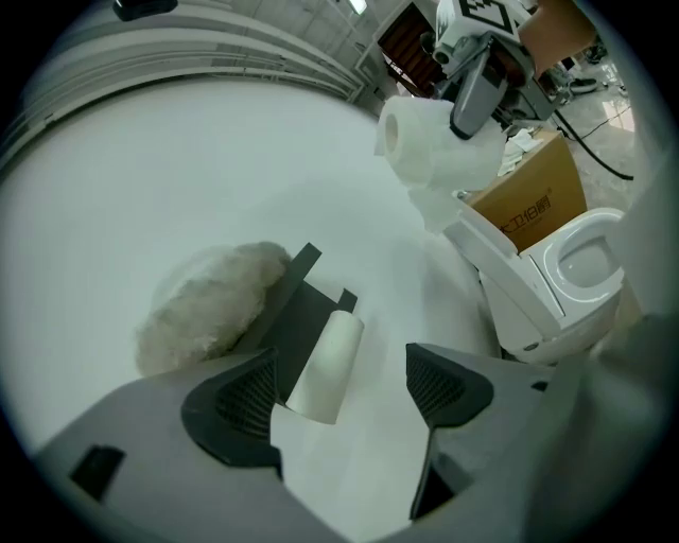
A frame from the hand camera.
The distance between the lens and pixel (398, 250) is 0.427 metres.
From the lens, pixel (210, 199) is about 0.218 metres away.
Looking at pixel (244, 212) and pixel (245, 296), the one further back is pixel (244, 212).
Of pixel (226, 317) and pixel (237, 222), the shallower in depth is pixel (226, 317).
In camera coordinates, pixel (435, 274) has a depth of 0.483 metres.
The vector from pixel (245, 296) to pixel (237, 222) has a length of 0.187 metres.
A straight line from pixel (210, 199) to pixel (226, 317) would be 0.249 metres long.
